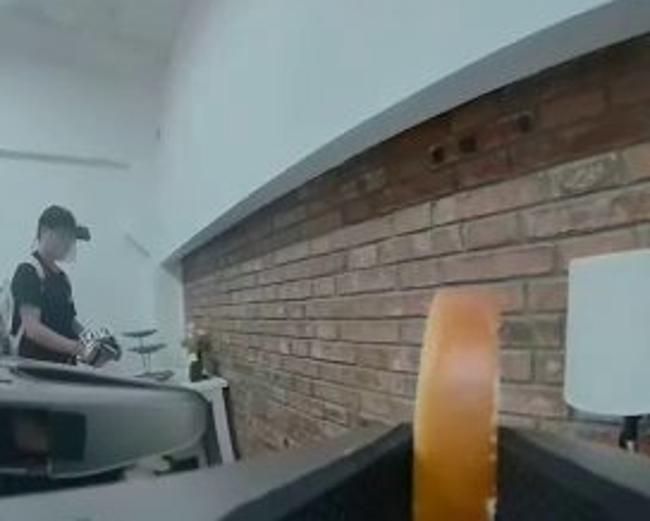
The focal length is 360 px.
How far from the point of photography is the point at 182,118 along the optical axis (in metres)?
1.959

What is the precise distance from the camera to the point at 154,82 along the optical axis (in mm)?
2601

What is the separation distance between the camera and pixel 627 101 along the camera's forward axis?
1.158 ft

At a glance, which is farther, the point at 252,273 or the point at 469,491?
the point at 252,273

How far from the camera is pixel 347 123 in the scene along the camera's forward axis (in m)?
0.674

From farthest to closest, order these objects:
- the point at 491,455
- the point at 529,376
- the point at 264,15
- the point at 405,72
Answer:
the point at 264,15 > the point at 405,72 > the point at 529,376 > the point at 491,455

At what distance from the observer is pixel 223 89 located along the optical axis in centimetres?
136.5

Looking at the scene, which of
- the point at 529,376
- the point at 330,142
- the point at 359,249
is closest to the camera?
the point at 529,376

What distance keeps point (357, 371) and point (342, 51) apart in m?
0.716

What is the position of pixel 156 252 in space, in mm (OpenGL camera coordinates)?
(-1110, 51, -2496)

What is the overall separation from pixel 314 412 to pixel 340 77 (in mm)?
883

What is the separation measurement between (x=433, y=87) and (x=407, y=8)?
0.170 m

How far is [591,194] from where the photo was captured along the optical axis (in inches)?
16.08

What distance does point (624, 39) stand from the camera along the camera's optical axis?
315mm

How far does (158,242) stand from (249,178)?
5.184ft

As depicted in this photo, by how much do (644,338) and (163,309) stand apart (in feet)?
8.679

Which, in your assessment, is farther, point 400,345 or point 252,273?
point 252,273

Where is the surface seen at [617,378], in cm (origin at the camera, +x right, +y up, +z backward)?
(27.8, -12.5, -26.9)

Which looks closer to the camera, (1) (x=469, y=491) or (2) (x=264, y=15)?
(1) (x=469, y=491)

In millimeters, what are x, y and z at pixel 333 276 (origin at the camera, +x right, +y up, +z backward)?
(20, -40, -960)

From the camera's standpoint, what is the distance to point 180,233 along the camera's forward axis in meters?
1.846

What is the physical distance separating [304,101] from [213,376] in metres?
1.473

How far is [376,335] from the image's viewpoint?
817mm
